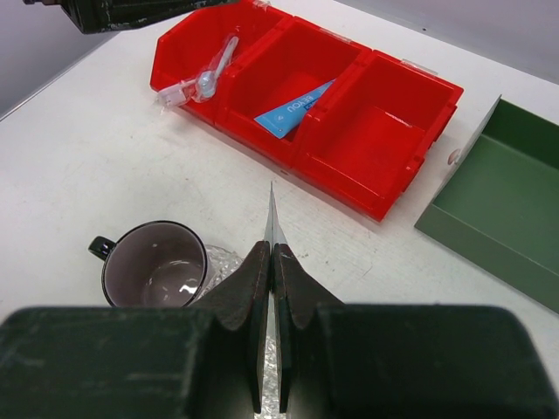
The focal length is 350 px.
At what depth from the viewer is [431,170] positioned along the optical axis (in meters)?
0.433

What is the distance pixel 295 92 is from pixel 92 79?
1.036ft

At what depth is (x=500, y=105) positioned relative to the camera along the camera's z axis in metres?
0.414

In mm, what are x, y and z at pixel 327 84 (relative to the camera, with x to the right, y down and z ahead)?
(67, -166, 460)

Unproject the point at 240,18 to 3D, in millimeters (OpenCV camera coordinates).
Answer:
(-55, -281, 506)

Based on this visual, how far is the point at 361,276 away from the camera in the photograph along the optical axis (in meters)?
0.371

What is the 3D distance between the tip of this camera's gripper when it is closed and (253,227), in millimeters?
254

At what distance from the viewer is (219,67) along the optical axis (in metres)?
0.467

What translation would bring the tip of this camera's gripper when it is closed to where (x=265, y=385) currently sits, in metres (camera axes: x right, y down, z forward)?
(-0.008, 0.148, 0.172)

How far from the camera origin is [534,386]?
29mm

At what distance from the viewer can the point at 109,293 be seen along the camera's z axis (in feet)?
0.917

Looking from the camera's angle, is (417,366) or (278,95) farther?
(278,95)

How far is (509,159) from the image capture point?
1.431 ft

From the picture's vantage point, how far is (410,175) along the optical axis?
344 mm

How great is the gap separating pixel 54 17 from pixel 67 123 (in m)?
0.196

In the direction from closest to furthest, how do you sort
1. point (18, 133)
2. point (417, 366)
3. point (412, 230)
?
point (417, 366) < point (412, 230) < point (18, 133)

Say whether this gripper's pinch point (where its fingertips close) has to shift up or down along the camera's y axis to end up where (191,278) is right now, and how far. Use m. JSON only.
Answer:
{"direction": "down", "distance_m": 0.056}

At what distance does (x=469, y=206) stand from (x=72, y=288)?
0.463m

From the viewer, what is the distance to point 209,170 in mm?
441

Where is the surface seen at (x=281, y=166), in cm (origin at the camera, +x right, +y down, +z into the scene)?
(0.5, -5.4, 44.0)

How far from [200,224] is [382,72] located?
29.3cm

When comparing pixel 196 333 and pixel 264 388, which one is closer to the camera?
pixel 196 333

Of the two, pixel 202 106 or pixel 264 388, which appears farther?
pixel 202 106

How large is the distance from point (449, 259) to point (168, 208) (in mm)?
330

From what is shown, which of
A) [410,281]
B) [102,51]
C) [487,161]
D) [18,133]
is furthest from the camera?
[102,51]

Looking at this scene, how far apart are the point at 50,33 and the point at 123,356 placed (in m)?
0.687

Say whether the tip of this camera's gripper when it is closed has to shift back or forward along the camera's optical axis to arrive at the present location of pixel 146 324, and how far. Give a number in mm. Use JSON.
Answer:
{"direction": "back", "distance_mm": 117}
